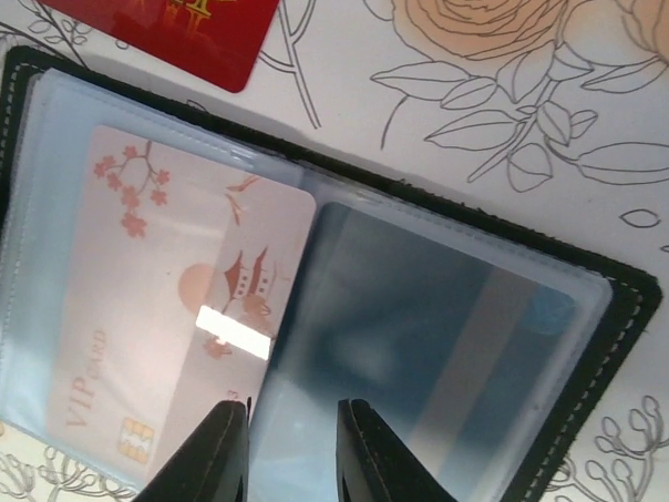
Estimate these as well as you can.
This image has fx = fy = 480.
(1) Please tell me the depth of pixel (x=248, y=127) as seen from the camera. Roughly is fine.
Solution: 0.11 m.
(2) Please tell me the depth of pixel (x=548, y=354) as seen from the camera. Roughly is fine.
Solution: 0.10 m.
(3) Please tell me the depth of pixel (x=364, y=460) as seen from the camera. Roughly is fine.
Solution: 0.07 m.
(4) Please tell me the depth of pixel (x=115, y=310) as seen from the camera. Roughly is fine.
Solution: 0.11 m.
